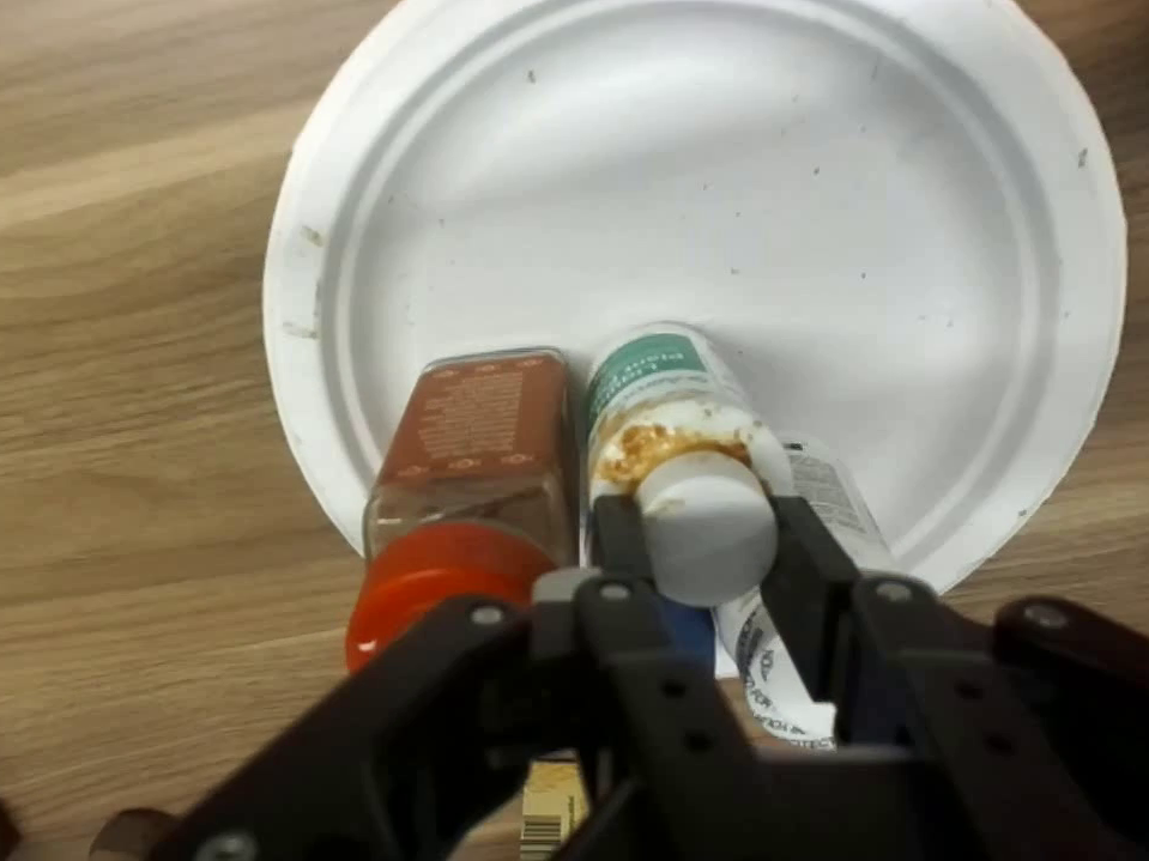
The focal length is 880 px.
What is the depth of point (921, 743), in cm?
9.3
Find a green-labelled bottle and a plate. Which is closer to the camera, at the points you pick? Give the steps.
Green-labelled bottle: pixel (681, 437), depth ≈ 17.2 cm
Plate: pixel (711, 213), depth ≈ 23.0 cm
Depths: 17.2 < 23.0
Closer to the camera: green-labelled bottle
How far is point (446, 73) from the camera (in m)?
0.20
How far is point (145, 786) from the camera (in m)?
0.34
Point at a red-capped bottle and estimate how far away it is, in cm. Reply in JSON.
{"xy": [471, 497], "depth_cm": 17.9}
